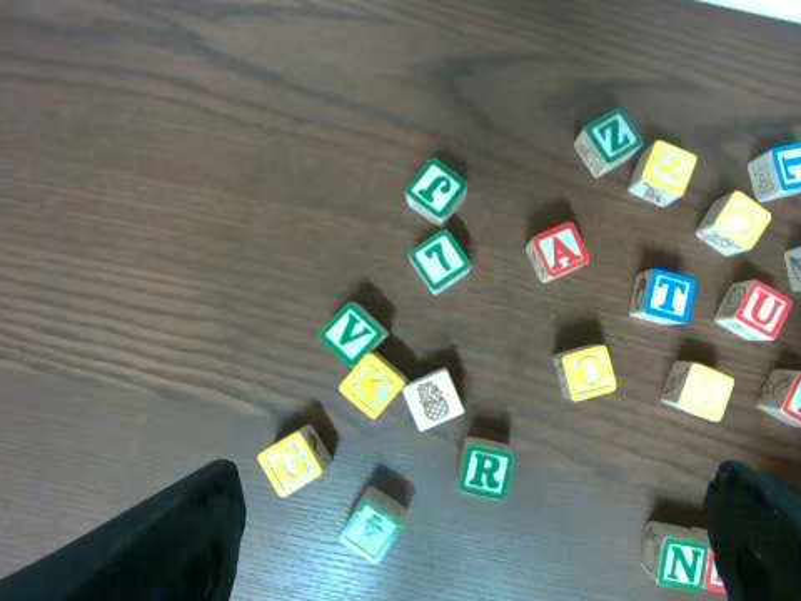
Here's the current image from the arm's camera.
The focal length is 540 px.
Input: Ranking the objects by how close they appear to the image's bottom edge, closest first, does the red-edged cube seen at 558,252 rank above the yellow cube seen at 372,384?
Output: No
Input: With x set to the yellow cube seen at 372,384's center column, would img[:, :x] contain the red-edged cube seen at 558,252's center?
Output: No
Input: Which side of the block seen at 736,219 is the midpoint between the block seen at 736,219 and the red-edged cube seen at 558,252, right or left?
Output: Left
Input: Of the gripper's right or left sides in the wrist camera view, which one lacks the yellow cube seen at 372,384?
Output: Right
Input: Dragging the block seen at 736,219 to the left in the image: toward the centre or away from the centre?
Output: Toward the centre
